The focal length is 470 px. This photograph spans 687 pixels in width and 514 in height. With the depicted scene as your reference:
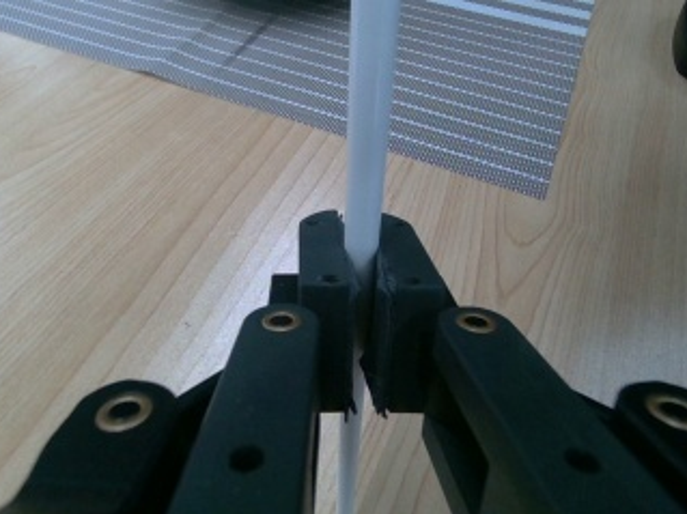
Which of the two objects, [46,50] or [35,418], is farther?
[46,50]

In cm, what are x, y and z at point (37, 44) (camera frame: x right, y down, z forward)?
(-18.7, -13.0, 27.5)

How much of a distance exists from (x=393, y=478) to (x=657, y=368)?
105mm

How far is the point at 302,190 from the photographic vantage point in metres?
0.21

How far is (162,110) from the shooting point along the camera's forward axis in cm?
24.3

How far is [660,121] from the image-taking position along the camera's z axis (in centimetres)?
25.0

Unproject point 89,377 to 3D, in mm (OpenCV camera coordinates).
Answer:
(-90, 43, 161)

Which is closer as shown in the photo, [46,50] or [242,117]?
[242,117]

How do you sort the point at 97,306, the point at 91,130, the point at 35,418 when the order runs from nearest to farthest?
the point at 35,418
the point at 97,306
the point at 91,130

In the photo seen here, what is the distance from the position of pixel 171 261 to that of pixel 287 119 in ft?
0.33

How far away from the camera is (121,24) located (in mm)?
288

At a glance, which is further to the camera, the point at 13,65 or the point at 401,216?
the point at 13,65

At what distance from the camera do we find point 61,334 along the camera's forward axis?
17.0 cm

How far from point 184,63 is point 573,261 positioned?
230 mm

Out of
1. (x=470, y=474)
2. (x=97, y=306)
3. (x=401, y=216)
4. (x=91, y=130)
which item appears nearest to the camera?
(x=470, y=474)

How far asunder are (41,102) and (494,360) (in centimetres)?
27.4

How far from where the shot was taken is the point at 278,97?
0.827ft

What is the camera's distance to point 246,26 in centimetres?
29.2

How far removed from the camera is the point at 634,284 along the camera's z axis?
192mm

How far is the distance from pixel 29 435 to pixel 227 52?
22.3 cm

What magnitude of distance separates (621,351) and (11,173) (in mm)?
273

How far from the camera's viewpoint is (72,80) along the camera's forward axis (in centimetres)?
25.5

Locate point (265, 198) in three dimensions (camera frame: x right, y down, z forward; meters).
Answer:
(-0.035, -0.026, 0.211)
